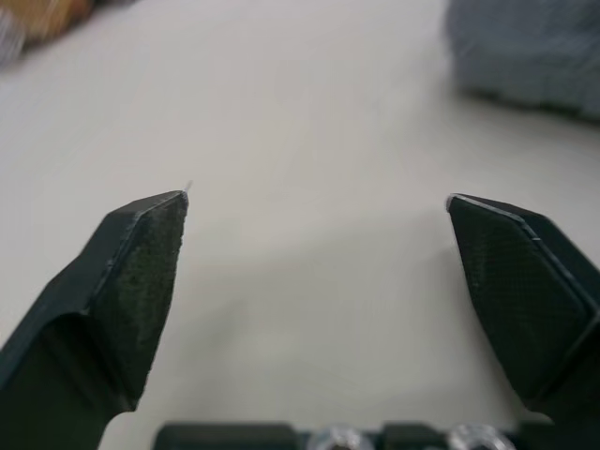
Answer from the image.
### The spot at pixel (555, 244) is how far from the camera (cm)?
6.4

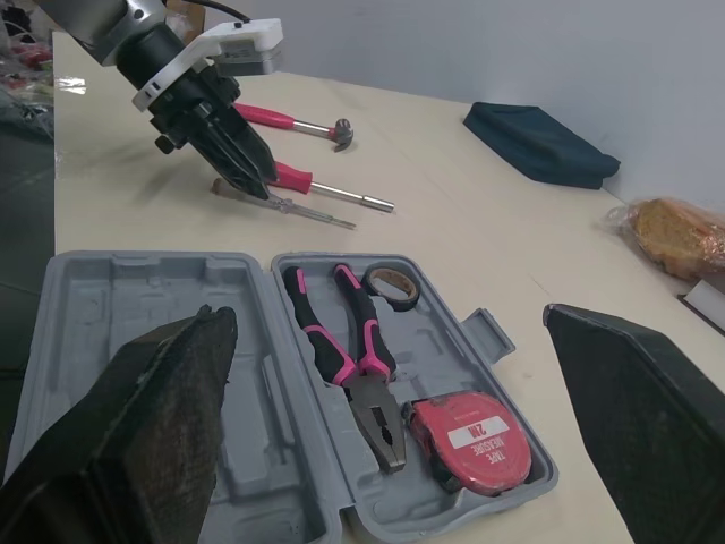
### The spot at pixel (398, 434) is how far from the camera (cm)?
23.6

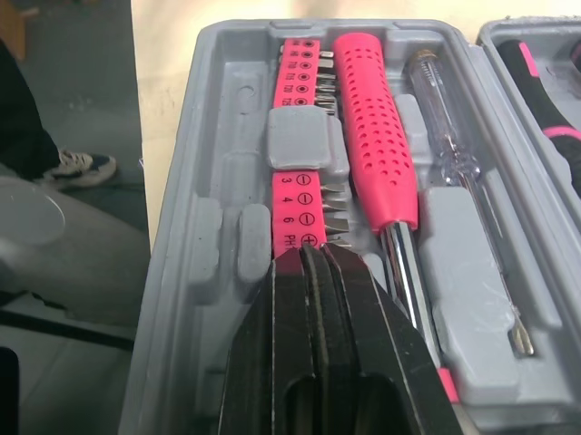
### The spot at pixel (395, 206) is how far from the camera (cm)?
11.1

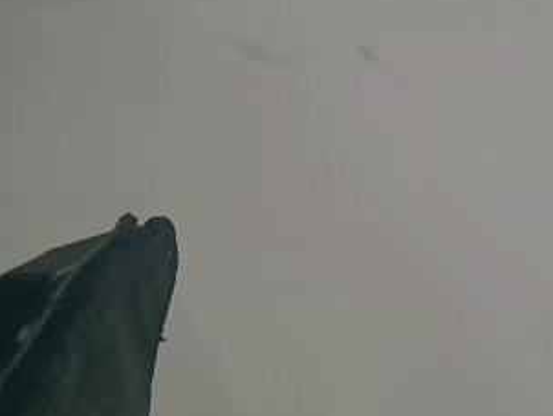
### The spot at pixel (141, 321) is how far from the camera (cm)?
9.1

